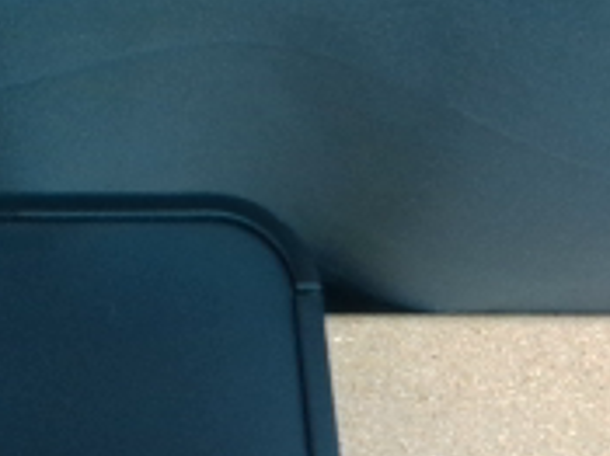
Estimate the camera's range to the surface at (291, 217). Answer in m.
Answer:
0.459m
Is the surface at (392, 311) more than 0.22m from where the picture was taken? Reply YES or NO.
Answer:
YES
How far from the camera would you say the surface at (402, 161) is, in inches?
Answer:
15.6in
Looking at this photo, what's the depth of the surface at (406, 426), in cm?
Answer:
50.9cm
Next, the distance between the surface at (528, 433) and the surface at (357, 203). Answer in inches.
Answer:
6.3in
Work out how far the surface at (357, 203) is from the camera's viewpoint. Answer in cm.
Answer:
43.8cm
